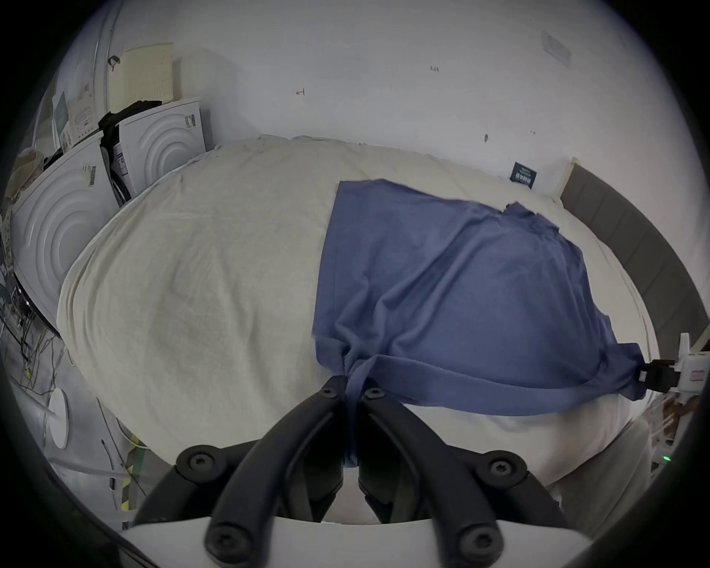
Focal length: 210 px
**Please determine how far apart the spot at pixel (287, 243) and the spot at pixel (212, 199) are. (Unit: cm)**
Approximately 27.3 cm.

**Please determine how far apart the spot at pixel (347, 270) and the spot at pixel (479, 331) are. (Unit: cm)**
Approximately 17.9 cm.

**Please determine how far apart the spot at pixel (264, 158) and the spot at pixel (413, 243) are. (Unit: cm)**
Approximately 60.2 cm.

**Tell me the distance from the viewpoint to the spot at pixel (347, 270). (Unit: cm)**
I'd estimate 26.1 cm.

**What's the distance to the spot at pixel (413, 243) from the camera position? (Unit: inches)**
Approximately 12.2 in.

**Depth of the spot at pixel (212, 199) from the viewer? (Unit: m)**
Maybe 0.377 m.

